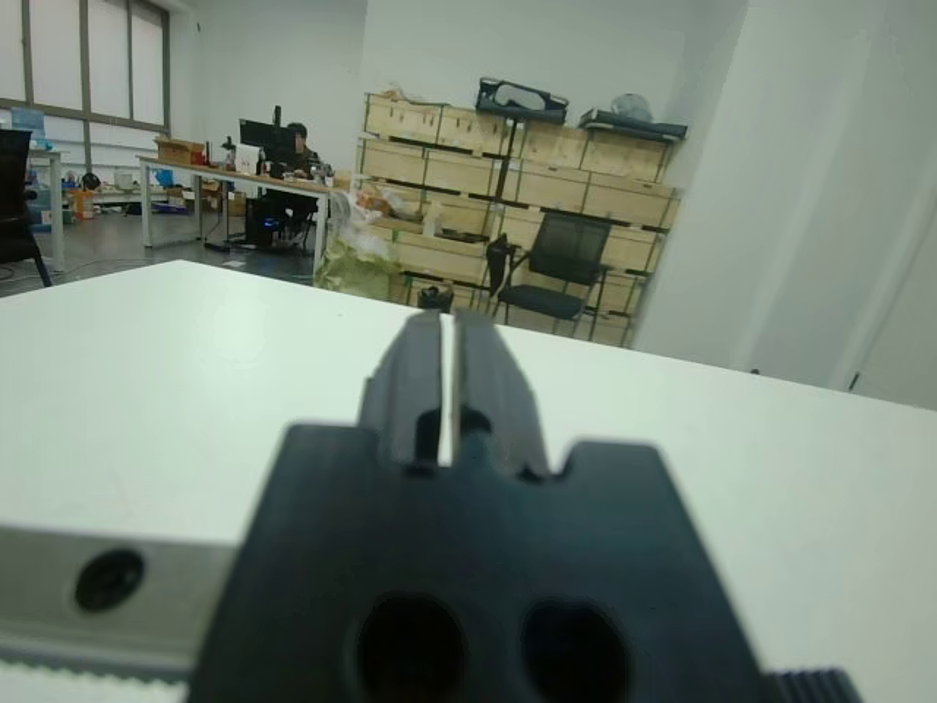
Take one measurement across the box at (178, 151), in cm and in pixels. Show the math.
True size ≈ 29.6 cm
Endpoints: (158, 148), (202, 155)
Size in pixels = √((202 − 158)² + (155 − 148)²) = 45 px
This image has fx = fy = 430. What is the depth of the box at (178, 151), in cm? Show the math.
Distance = focal length × true size ÷ size in pixels = 430 × 29.6 ÷ 45 = 282.8 cm
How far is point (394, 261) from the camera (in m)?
2.253
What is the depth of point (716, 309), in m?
2.231
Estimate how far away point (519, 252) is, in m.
2.295
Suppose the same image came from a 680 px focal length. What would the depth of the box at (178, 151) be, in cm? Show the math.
Distance = focal length × true size ÷ size in pixels = 680 × 29.6 ÷ 45 = 447.3 cm
